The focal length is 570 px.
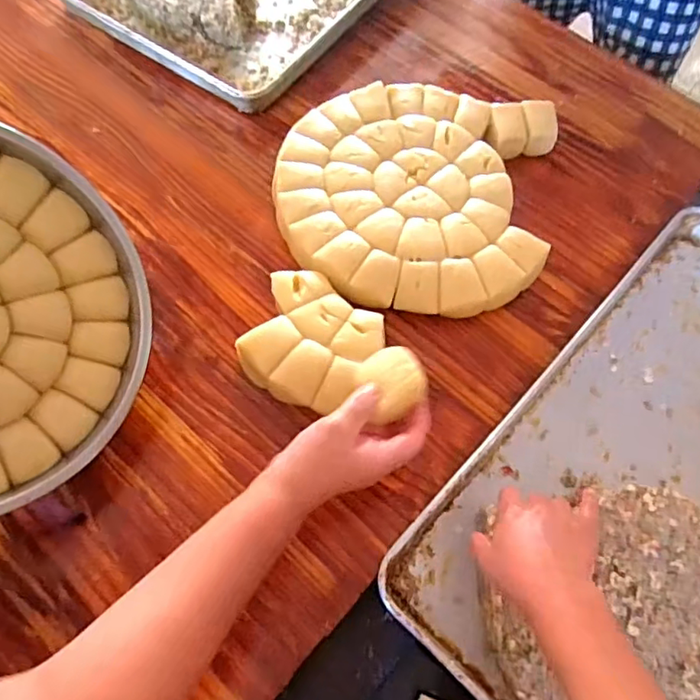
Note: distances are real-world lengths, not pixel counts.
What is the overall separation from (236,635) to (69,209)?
16.57 inches

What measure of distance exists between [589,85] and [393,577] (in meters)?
0.706

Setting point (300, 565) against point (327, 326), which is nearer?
point (300, 565)

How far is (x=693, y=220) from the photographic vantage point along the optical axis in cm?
70.7

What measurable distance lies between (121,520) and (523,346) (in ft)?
1.488

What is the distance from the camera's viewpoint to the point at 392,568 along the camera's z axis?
552 mm

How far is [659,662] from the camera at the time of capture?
1.611 ft

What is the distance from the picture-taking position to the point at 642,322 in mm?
680

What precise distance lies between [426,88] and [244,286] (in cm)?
35.4

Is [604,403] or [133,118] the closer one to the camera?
[604,403]

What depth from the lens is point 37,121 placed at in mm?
745

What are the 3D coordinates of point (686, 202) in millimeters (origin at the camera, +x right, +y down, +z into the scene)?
(425, -187, 714)

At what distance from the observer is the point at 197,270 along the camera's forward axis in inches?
25.75

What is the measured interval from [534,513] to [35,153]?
0.545m

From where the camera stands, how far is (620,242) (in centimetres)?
68.1

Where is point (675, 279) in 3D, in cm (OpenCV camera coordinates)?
(40.3, -8.7, 69.9)

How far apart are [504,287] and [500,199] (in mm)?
114

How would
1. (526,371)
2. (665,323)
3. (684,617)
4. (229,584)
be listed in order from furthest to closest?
(665,323) > (526,371) > (684,617) > (229,584)

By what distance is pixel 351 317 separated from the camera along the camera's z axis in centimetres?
58.6

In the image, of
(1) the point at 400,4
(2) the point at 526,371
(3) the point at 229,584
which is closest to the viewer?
(3) the point at 229,584

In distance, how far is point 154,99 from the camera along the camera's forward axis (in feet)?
2.532

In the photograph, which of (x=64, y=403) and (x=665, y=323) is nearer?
(x=64, y=403)

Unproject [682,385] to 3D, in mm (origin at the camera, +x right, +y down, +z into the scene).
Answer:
(383, 41, 651)
